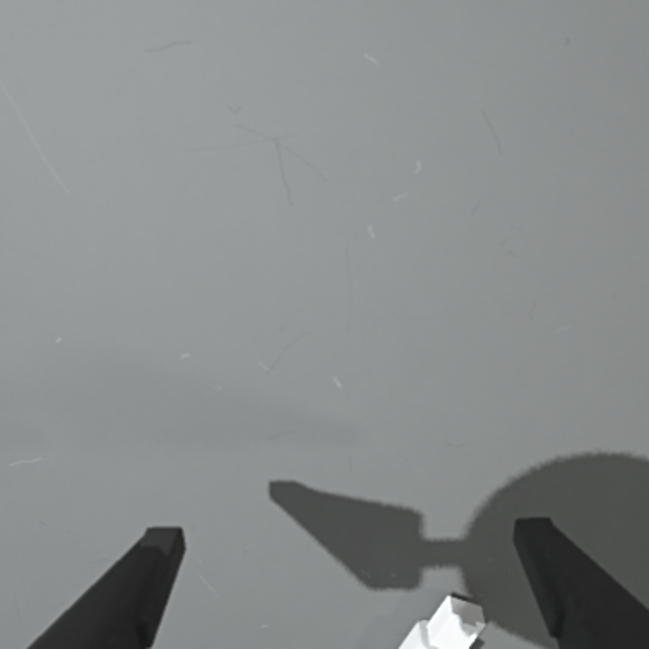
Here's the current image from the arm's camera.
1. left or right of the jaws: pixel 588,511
Easy: right.
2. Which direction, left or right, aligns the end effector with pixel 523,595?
Right, judging by the image.
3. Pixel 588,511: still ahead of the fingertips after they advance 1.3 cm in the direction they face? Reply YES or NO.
YES
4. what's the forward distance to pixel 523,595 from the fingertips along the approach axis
0.03 m more.
